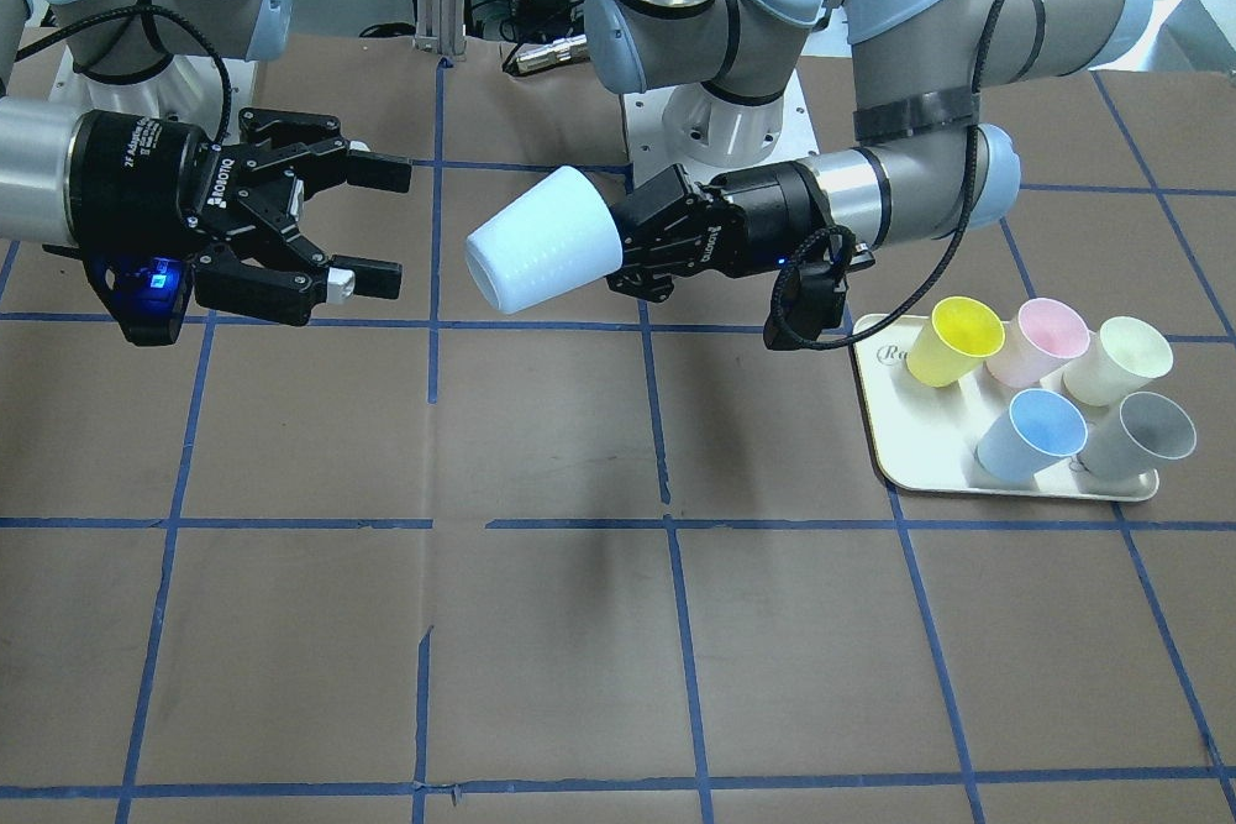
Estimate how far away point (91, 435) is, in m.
0.878
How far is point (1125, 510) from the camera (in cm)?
89.5
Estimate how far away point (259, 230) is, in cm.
46.1
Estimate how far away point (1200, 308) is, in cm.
103.5
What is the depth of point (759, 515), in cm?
86.9
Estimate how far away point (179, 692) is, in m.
0.764
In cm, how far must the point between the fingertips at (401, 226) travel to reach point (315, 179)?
6.3
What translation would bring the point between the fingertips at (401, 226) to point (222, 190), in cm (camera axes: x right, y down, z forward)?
-9.5, -1.4, -2.8
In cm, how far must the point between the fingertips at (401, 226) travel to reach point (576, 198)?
11.8
